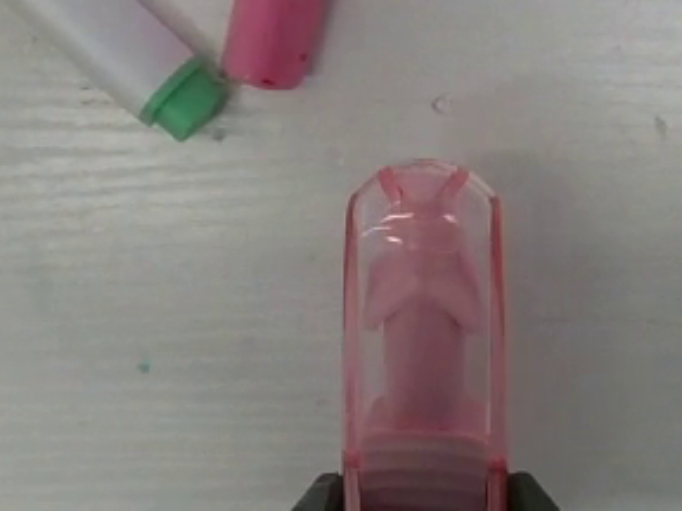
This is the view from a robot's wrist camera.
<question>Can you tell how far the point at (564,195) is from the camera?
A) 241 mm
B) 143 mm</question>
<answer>B</answer>
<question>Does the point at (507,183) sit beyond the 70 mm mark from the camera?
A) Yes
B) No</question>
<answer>A</answer>
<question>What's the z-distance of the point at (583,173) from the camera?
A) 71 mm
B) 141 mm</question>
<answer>B</answer>
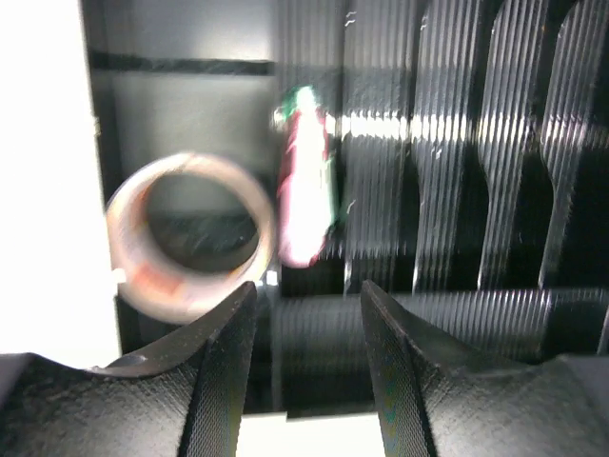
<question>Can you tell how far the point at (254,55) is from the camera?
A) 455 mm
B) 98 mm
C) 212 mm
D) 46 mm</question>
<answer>C</answer>
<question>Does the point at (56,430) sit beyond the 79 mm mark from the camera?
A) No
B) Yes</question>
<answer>A</answer>
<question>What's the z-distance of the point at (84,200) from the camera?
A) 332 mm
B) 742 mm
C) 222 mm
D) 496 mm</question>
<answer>C</answer>
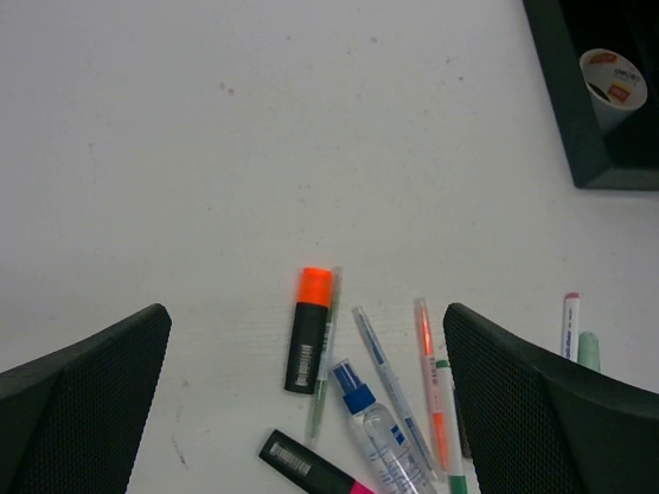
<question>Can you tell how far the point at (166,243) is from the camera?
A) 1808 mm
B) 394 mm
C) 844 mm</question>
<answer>B</answer>
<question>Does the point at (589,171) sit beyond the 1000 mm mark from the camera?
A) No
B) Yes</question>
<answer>A</answer>
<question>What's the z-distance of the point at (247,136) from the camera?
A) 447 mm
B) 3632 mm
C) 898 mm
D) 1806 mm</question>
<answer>A</answer>
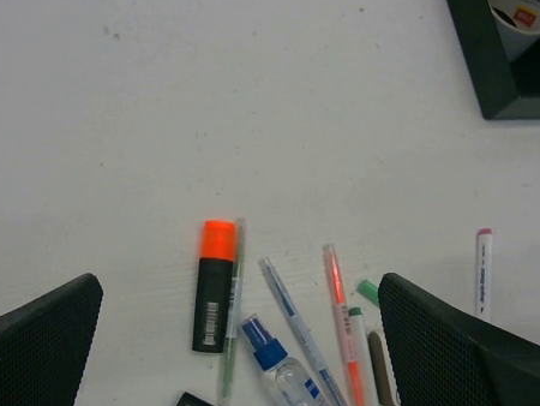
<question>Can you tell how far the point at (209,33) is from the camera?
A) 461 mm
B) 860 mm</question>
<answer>A</answer>
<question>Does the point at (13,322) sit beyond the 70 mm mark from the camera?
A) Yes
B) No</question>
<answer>A</answer>
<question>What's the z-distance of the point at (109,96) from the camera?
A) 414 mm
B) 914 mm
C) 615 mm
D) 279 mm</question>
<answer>A</answer>
